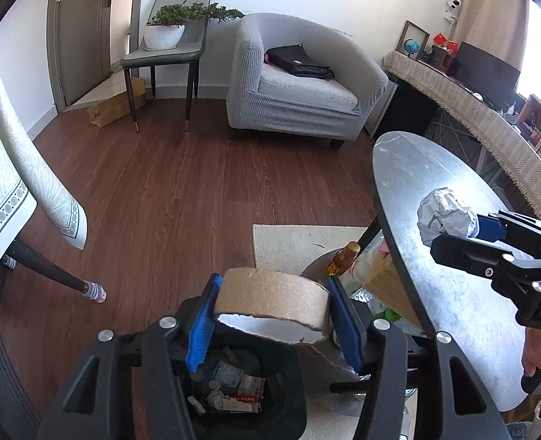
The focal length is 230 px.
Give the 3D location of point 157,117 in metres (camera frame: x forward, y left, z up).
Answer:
(1.145, 0.680, 0.615)

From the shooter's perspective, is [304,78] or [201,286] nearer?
[201,286]

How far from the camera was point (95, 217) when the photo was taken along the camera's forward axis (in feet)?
2.200

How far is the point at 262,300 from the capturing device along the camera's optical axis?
0.273ft

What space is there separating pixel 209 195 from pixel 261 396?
27.53 inches

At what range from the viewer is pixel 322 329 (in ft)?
0.284

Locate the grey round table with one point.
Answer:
[460, 309]

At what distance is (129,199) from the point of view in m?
0.754

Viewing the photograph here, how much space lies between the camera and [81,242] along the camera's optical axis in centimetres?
30.8

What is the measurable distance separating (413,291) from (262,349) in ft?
1.388

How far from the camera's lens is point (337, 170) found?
1.107 metres

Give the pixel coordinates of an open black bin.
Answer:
(276, 420)

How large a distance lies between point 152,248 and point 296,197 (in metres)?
0.588

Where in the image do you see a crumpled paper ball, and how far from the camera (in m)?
[445,213], 0.104 m

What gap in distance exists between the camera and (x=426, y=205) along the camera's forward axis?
0.117m

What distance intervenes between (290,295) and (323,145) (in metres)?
1.280

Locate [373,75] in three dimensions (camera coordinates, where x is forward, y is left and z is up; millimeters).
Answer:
(813, -472, 669)

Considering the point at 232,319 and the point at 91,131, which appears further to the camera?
the point at 91,131

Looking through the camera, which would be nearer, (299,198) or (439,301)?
(439,301)

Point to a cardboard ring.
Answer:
(272, 300)

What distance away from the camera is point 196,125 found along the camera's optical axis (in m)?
1.141
